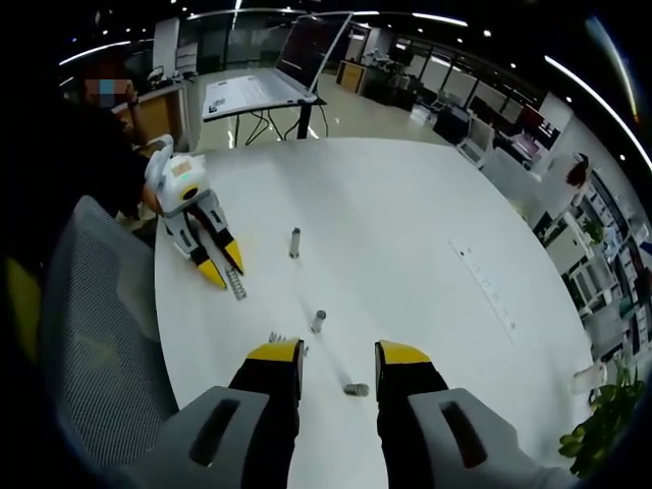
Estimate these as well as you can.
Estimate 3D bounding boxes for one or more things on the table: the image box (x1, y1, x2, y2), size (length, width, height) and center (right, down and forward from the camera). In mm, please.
- small metal cylinder: [343, 383, 370, 397]; [17, 12, 57]; [31, 169, 208] mm

